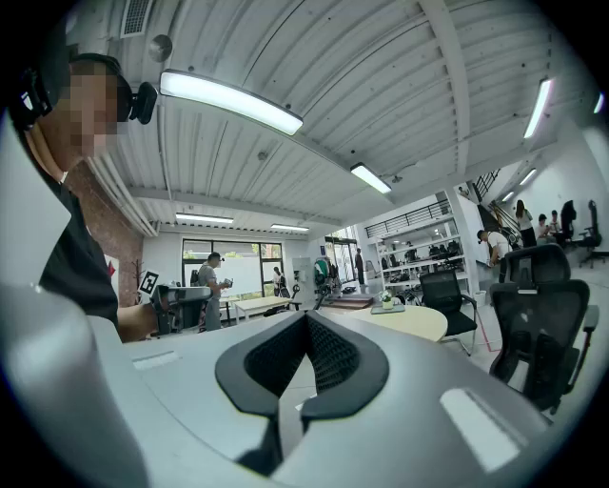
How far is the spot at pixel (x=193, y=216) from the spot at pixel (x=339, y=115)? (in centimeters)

Looks like 297.8 cm.

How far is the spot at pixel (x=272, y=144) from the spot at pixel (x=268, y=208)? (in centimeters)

Looks like 179.0 cm.

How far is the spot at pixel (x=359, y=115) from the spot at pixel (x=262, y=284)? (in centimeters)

Looks like 530.6 cm.

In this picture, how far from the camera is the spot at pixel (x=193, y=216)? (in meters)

Close to 2.411 m.

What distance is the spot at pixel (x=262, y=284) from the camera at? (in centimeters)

Roughly 504.2 cm.

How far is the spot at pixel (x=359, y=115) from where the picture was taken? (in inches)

51.6 in or so.

